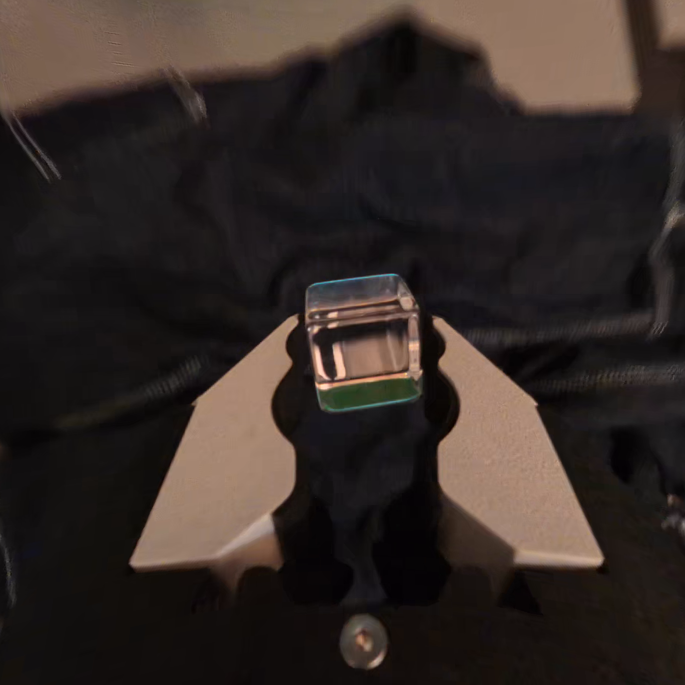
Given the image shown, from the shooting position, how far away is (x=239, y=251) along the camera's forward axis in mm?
284

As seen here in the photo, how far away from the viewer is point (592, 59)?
39.7 cm

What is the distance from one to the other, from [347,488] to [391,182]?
210mm

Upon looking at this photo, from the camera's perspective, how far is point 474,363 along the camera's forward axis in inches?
4.13

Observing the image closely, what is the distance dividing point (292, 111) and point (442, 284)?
0.571ft

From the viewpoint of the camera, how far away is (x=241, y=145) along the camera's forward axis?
0.28m

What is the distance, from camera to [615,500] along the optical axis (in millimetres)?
66

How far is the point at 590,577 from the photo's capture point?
56 mm

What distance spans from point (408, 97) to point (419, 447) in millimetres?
244

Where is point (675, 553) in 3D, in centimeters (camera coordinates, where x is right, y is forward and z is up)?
(5.2, 5.7, -3.3)

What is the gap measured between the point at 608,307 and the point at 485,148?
0.471ft

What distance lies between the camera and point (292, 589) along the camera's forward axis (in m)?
0.25

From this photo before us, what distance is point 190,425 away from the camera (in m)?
0.09

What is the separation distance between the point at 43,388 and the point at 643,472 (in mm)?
398

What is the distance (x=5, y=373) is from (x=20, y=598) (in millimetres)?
256

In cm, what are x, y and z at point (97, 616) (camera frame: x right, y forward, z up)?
(-3.3, 5.6, -3.8)

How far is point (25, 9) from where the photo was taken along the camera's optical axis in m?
0.32

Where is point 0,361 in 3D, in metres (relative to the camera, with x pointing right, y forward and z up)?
(-0.207, 0.262, -0.013)
